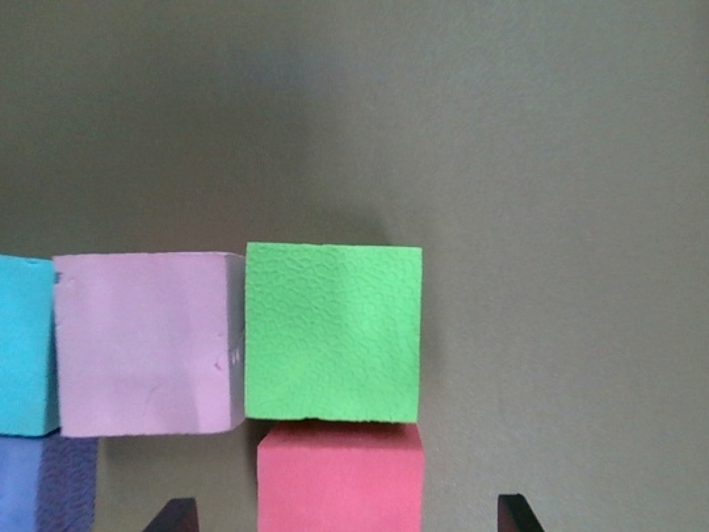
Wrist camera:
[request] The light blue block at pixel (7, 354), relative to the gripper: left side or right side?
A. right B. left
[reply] B
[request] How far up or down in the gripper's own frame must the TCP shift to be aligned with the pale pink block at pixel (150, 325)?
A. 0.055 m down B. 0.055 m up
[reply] B
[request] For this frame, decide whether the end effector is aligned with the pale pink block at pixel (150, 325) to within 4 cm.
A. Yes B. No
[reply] B
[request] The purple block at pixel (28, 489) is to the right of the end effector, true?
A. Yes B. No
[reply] B
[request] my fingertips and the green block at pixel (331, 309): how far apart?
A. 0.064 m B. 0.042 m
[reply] A
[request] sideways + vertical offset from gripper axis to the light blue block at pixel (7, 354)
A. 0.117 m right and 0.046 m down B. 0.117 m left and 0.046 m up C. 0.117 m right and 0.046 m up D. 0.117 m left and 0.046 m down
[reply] B
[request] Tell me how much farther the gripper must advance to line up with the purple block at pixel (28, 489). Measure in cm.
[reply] 1.2 cm
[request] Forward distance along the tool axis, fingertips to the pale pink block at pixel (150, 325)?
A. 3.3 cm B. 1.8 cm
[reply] B
